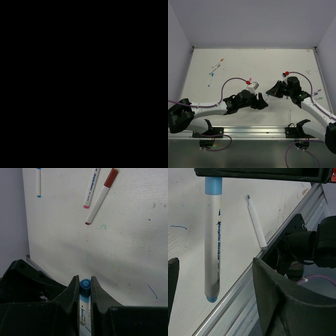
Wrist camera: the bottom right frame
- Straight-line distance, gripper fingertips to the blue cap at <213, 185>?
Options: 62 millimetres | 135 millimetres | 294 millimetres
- 62 millimetres
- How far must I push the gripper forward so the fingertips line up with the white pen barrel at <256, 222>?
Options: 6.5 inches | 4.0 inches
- 6.5 inches
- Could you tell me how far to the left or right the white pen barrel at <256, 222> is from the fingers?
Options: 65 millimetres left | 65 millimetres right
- 65 millimetres right
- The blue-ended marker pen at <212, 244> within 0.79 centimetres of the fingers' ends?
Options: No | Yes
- No
